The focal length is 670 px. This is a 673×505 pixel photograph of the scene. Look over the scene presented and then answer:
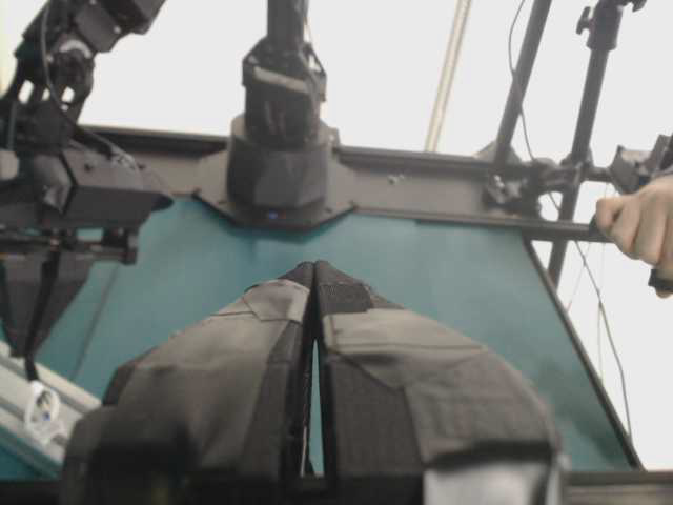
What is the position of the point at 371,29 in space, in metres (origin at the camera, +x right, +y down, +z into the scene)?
(0.095, -0.431, 1.329)

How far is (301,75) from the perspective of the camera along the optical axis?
0.698 metres

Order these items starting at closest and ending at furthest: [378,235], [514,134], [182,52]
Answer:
[378,235] → [514,134] → [182,52]

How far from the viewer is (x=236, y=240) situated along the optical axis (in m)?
0.748

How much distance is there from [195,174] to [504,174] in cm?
42.7

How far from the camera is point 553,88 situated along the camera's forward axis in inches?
53.07

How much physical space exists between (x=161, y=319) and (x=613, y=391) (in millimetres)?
421

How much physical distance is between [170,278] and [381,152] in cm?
39.7

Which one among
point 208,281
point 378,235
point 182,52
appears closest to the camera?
point 208,281

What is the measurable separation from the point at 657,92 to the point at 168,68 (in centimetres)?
98.8

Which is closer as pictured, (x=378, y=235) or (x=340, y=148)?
(x=378, y=235)

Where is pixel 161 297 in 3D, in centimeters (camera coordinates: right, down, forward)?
(-15.9, 4.9, 65.5)

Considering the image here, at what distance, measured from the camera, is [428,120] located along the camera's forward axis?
4.720 feet

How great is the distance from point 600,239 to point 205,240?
1.619 feet

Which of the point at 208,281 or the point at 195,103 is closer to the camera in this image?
the point at 208,281

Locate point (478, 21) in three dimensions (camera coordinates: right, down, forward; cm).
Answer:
(30.6, -44.7, 132.3)

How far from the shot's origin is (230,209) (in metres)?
0.770

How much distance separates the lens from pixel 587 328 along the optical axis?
2.267 ft

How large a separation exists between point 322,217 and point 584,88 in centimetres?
37.6

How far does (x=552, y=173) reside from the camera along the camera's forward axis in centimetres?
86.9

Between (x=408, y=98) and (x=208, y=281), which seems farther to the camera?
(x=408, y=98)

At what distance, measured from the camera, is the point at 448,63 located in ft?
4.487

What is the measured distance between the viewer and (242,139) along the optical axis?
2.448 feet
